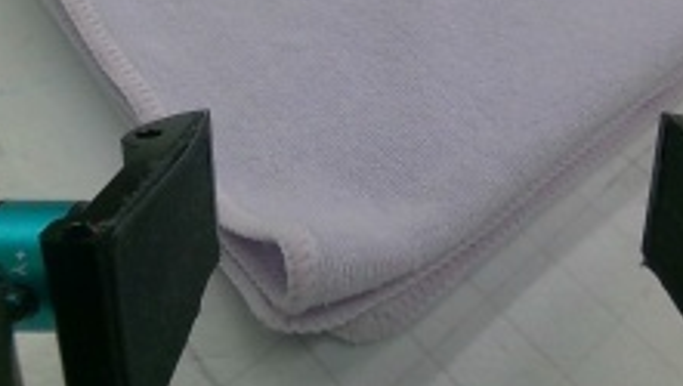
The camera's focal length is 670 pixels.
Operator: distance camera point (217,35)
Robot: 19 cm
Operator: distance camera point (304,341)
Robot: 15 cm
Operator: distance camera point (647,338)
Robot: 15 cm
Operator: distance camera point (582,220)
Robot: 17 cm
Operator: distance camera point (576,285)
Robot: 16 cm
